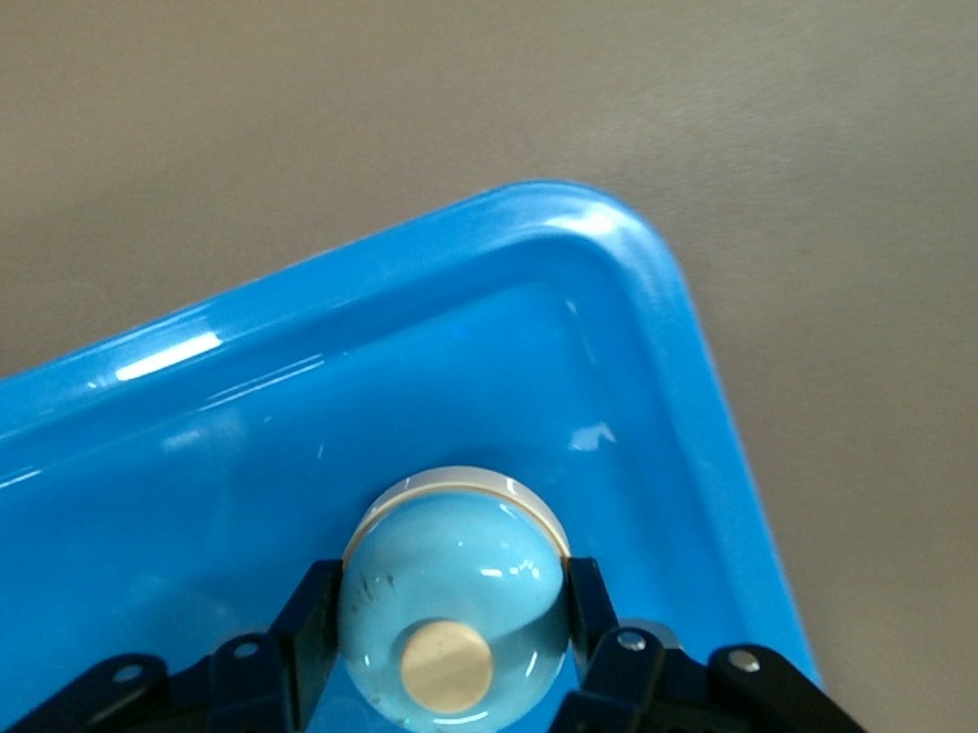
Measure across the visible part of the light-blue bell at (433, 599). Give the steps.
Physical span ≈ 5.2 cm
Endpoints: (340, 599), (564, 599)
Span in the image = 564 − 340 = 224 px
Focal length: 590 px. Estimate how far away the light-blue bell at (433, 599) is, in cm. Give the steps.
Depth = focal length × physical span ÷ span in the image = 590 × 5.2 ÷ 224 = 13.7 cm
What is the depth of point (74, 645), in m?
0.183
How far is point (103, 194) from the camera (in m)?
0.173
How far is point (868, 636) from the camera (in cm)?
18.8
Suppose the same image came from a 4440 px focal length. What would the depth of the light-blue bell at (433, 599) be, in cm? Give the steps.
Depth = focal length × physical span ÷ span in the image = 4440 × 5.2 ÷ 224 = 103.1 cm
